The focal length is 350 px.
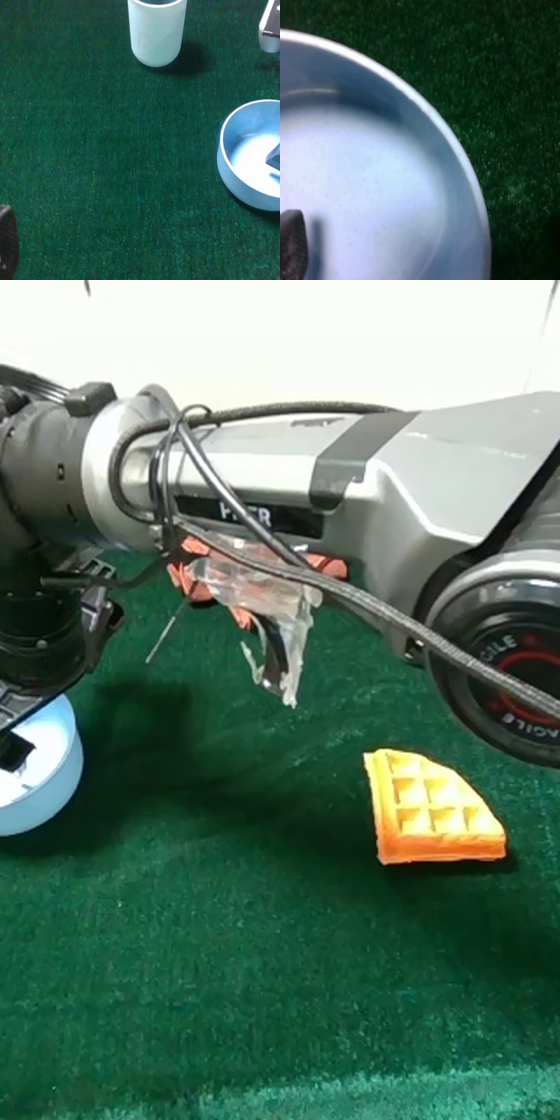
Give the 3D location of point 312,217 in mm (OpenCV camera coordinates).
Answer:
(-43, 31, 146)

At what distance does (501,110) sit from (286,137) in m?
0.087

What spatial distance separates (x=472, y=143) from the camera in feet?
0.483

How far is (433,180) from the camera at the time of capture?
0.141 metres

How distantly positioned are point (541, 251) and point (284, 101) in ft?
0.400

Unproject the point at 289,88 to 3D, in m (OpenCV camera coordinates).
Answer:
(-0.047, -0.019, 0.131)

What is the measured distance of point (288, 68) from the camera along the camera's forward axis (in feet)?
0.378

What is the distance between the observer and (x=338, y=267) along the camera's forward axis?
0.148 m

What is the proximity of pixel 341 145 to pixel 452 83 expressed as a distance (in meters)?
0.051

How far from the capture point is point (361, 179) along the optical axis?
0.474 ft

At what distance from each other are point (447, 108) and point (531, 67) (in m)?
0.038

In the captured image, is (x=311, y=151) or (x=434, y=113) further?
(x=311, y=151)

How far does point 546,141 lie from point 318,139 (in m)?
0.093

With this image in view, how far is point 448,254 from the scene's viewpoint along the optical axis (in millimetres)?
134

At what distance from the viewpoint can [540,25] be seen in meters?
0.141

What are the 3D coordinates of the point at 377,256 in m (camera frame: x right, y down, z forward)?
(-0.017, 0.048, 0.147)

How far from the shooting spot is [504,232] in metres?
0.152

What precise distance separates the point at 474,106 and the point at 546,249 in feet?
0.228

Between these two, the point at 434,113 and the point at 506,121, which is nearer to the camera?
the point at 434,113

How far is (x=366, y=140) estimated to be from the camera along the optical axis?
142mm
